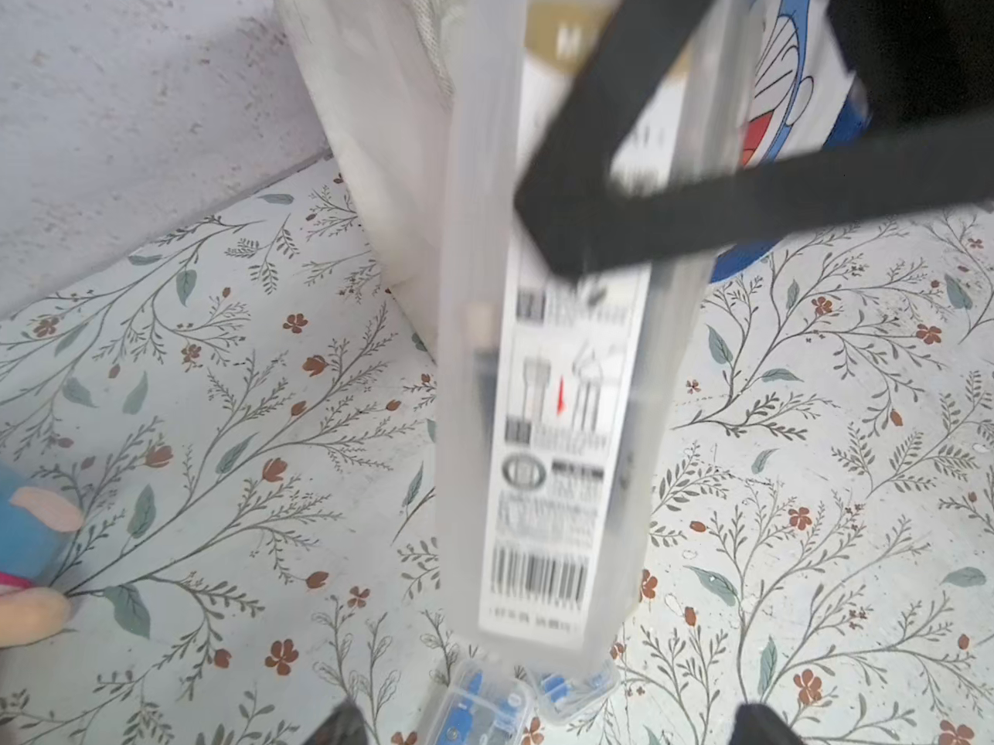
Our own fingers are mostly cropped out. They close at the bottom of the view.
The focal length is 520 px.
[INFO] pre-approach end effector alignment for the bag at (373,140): left by 9.8 centimeters; up by 9.5 centimeters
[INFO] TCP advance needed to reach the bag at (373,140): 24.3 centimeters
